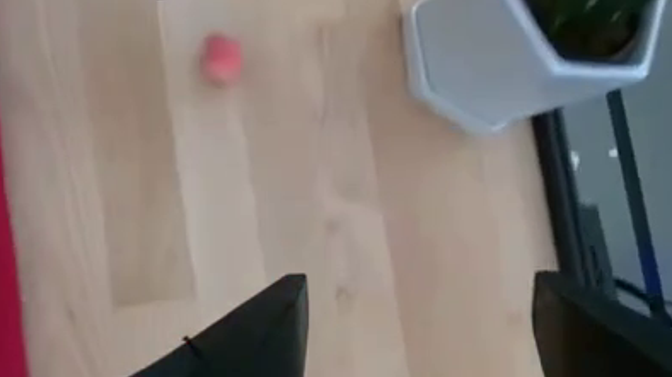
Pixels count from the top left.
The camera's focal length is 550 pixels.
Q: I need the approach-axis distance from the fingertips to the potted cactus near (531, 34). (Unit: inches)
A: 9.2
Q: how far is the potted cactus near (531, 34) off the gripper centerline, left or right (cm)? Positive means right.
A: +8.4
